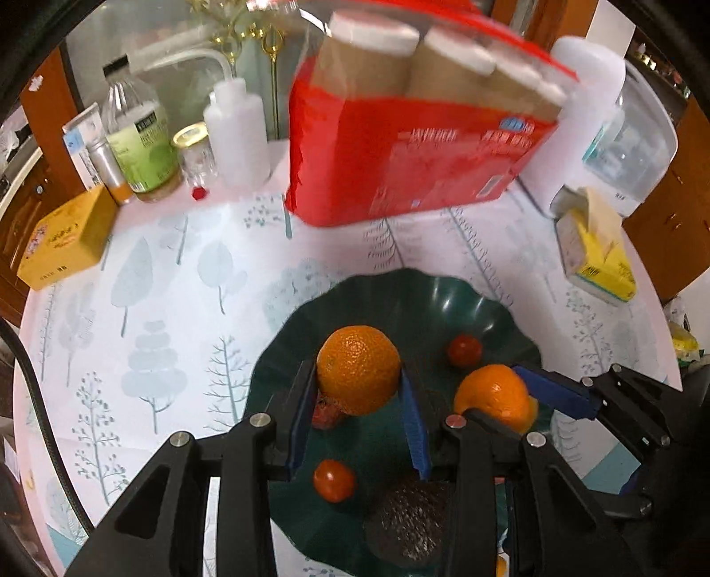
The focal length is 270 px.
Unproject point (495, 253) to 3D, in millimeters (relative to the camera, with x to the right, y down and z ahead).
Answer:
(158, -53, 272)

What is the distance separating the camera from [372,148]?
0.17 metres

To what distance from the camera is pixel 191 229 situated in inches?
9.74

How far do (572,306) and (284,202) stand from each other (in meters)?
0.36

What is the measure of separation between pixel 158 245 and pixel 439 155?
0.950 ft

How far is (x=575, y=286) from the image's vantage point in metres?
0.27

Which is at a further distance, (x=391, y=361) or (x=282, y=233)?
(x=282, y=233)

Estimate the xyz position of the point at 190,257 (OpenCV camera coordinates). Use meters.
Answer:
(-0.160, -0.043, 0.232)

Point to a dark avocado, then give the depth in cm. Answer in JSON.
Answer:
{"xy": [410, 527], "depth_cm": 10.7}

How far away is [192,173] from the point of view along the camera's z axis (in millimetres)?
263

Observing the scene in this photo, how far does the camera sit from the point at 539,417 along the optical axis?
174mm

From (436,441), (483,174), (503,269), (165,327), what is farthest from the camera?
(503,269)

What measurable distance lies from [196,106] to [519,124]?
13.72 inches

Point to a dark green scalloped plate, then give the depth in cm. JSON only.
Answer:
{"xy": [399, 288], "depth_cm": 21.5}

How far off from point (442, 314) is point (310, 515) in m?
0.18

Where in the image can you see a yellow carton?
[63,239]

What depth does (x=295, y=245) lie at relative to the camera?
249 mm

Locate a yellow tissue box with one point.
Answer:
(593, 257)

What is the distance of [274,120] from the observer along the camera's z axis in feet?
1.06

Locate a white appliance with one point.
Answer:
(589,111)

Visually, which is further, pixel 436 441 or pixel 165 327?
pixel 165 327

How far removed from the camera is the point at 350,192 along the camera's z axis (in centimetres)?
21.4
